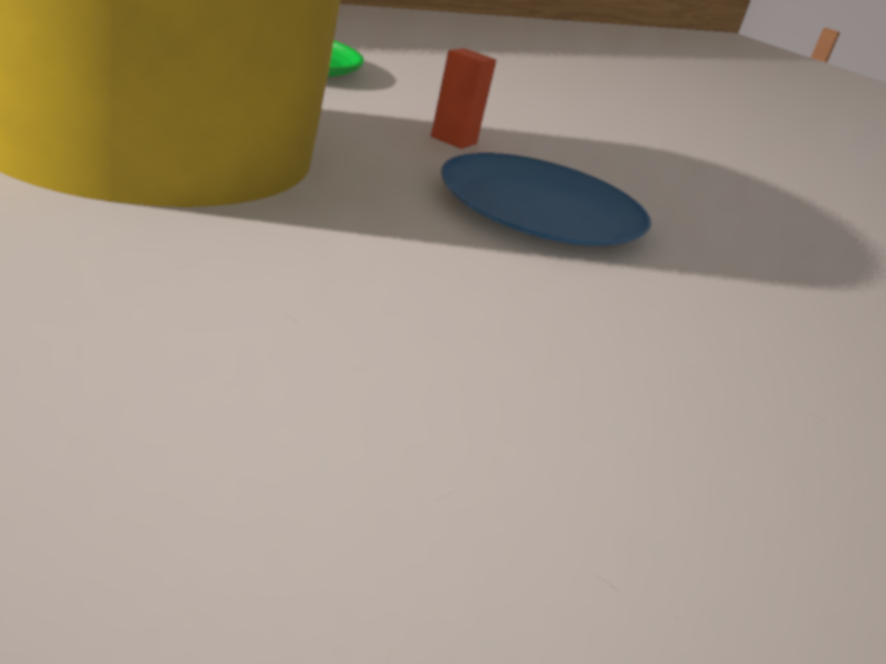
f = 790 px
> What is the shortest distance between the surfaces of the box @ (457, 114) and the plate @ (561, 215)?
~1.4 in
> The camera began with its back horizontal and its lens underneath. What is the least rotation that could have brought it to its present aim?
~60 degrees
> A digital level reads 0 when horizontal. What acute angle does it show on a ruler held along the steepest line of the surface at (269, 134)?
~87 degrees
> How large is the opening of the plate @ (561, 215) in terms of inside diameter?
~5.3 in
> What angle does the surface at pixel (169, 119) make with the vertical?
~3 degrees
